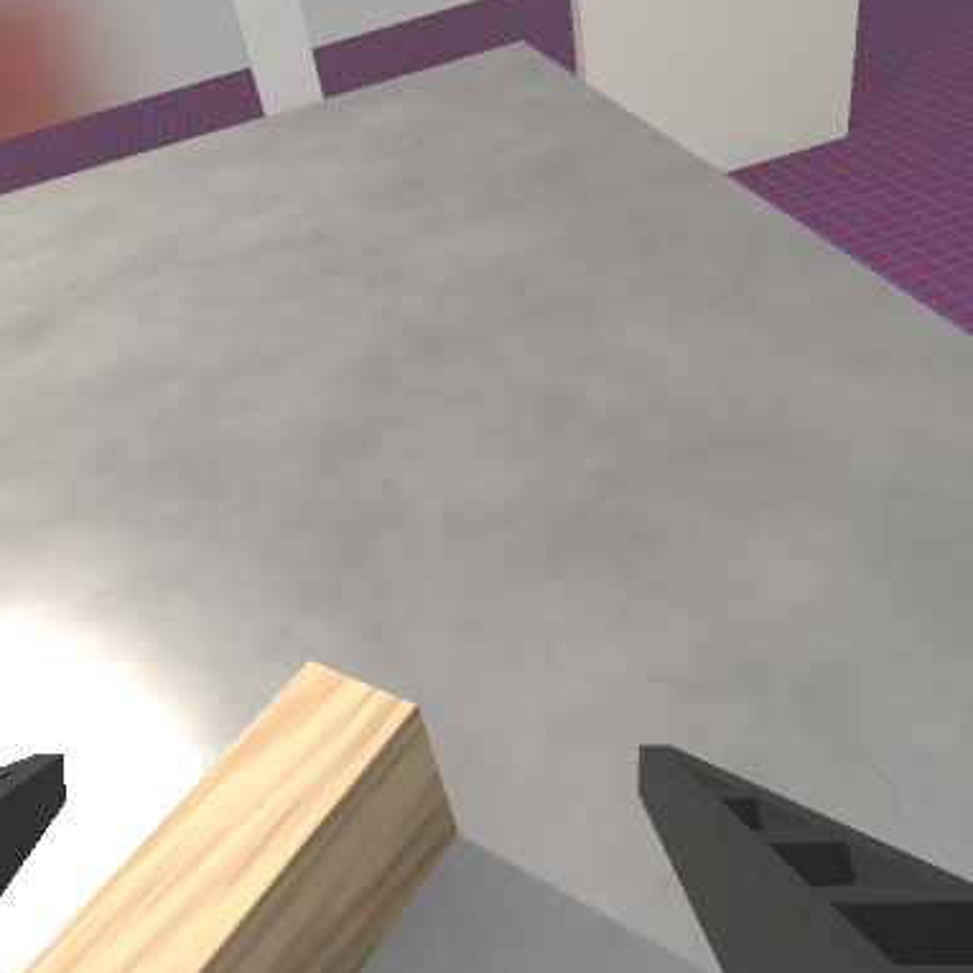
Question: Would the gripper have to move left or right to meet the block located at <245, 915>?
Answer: left

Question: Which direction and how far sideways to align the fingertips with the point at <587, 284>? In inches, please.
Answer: right: 3.4 inches

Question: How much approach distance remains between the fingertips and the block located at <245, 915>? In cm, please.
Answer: 1.8 centimeters

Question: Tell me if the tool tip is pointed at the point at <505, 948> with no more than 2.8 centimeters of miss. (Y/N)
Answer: N

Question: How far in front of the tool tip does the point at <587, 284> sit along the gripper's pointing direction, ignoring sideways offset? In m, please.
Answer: 0.301 meters

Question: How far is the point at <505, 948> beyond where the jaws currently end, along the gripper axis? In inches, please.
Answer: 2.0 inches

